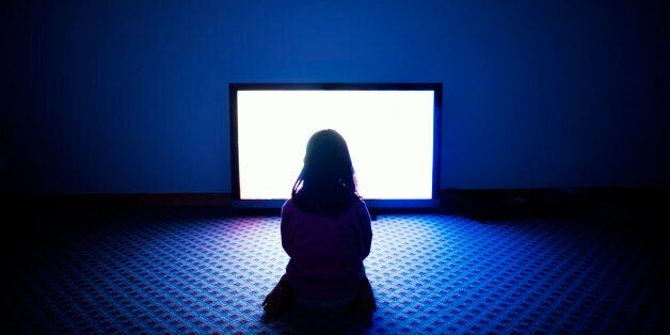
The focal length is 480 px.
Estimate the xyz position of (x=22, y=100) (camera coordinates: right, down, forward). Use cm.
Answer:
(-220, -47, 339)

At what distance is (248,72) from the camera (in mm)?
3385

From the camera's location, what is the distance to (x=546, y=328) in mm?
1772

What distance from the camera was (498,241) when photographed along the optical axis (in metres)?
2.77

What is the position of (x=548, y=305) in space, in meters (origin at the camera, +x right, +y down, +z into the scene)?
(0.87, 0.56, 1.95)

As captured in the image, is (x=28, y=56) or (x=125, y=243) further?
(x=28, y=56)

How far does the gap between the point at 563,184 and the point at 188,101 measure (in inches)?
113

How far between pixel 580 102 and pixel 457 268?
1.97 metres

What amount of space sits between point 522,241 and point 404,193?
816mm

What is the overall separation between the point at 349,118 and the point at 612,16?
210 centimetres

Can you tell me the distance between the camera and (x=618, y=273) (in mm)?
2275

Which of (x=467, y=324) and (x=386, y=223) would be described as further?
(x=386, y=223)

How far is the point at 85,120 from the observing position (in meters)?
3.40

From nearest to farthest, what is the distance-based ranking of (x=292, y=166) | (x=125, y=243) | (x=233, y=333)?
1. (x=233, y=333)
2. (x=125, y=243)
3. (x=292, y=166)

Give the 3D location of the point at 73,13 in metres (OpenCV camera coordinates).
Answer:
(-1.80, -1.06, 3.29)

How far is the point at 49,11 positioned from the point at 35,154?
1.01 meters

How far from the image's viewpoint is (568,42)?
3486 millimetres

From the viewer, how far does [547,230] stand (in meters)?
2.96

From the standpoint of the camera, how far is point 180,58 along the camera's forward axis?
3355 millimetres

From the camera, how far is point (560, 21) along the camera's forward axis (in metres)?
3.46

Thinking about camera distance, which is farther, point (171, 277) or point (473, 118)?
point (473, 118)

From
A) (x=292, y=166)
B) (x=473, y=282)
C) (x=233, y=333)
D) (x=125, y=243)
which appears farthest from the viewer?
(x=292, y=166)

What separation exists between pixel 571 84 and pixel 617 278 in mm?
1790
